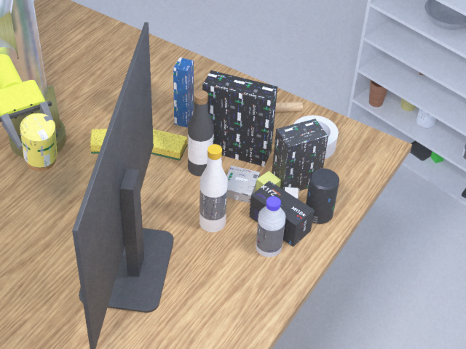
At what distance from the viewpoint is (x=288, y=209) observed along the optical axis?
1.86 meters

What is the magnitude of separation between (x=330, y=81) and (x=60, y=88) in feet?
4.85

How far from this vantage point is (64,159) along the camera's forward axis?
2049 mm

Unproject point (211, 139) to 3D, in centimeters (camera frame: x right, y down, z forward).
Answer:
(-5.0, -8.2, 195.7)

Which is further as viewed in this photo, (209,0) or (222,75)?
(209,0)

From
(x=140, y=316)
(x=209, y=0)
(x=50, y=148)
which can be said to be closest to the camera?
(x=50, y=148)

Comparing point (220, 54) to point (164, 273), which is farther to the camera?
point (220, 54)

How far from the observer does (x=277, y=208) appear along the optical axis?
69.76 inches

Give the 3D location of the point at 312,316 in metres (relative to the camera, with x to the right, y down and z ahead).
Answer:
(0.248, 0.442, 2.624)

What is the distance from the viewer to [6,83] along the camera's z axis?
5.482ft

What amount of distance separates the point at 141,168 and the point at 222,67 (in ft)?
1.96

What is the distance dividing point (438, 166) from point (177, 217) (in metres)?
1.46

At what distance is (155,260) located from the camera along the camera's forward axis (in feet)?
6.00

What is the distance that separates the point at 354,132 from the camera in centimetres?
215.6

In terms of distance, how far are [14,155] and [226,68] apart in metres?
0.63

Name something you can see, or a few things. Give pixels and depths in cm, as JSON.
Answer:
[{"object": "box", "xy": [290, 208], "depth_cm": 186.5}]

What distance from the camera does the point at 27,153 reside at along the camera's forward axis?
161.6cm

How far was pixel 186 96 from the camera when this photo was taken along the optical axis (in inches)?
81.53
